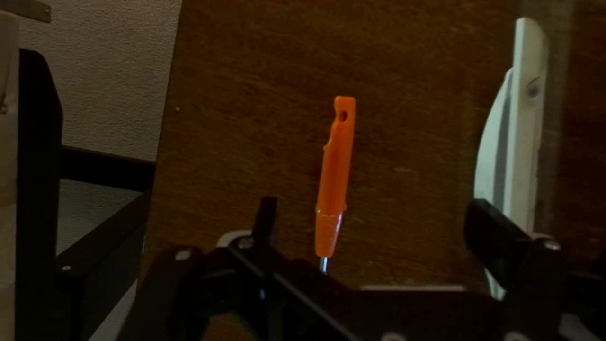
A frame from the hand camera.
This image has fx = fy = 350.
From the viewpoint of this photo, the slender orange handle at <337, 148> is 0.216 m away.
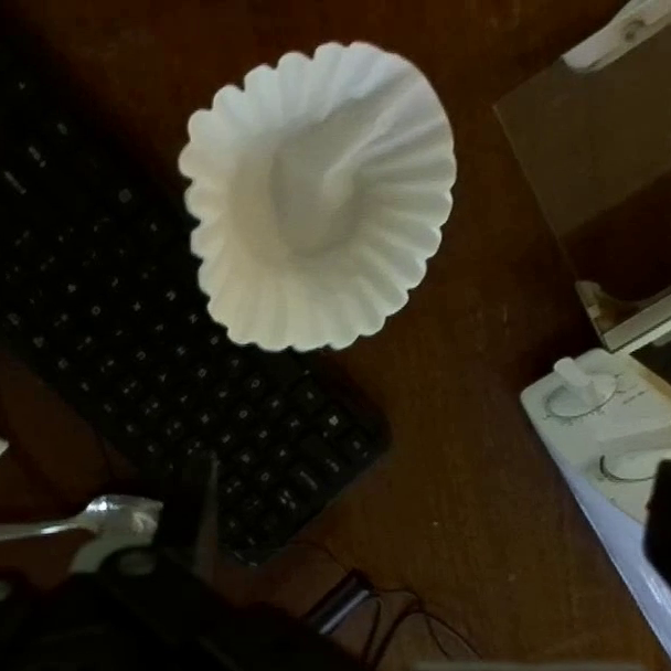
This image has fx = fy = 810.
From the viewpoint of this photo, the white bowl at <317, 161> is 0.473 m away.
